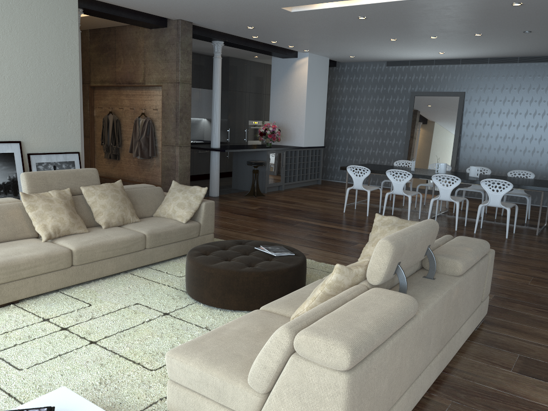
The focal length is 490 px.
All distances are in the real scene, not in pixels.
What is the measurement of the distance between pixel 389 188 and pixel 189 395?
33.5ft

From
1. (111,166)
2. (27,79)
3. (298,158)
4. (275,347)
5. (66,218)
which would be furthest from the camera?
(298,158)

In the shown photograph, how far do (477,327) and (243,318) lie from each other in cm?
204

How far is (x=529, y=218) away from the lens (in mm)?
8615

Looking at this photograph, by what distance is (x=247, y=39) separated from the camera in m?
9.48

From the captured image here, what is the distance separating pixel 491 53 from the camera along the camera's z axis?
32.0 ft

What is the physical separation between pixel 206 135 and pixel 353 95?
12.8 feet

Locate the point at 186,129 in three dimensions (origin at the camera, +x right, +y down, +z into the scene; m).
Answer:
(-1.44, -1.24, 8.09)

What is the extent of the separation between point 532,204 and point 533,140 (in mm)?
1319

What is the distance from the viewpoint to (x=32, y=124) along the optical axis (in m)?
5.98

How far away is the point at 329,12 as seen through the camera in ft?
22.1

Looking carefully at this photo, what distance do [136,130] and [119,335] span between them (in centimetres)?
576

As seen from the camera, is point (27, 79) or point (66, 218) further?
point (27, 79)

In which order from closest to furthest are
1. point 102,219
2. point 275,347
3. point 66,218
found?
1. point 275,347
2. point 66,218
3. point 102,219

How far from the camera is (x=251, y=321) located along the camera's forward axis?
279 cm

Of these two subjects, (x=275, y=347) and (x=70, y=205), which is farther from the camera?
(x=70, y=205)

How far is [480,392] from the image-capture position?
9.53ft

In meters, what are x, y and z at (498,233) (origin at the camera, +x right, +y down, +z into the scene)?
(3.31, 0.42, 7.31)

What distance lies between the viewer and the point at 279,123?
11.5m

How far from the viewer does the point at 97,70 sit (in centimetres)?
897

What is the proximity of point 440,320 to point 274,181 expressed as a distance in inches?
307

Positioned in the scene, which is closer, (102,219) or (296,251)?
(296,251)

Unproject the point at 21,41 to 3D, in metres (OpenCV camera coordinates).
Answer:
(-2.95, -1.91, 5.74)
